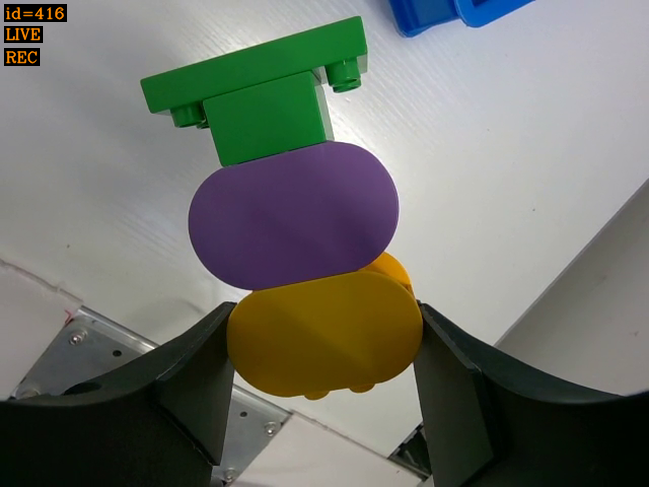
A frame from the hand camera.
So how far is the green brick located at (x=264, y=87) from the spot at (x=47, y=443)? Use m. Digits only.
0.09

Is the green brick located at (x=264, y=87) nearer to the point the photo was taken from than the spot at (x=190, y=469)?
no

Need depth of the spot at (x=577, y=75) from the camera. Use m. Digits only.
0.33

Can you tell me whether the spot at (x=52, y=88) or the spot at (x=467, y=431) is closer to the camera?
spot at (x=467, y=431)

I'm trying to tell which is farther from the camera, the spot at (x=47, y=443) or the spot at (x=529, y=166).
spot at (x=529, y=166)

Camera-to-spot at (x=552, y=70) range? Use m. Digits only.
0.33

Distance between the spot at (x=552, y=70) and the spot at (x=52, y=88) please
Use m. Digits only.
0.37

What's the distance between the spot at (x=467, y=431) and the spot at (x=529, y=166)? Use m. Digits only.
0.33

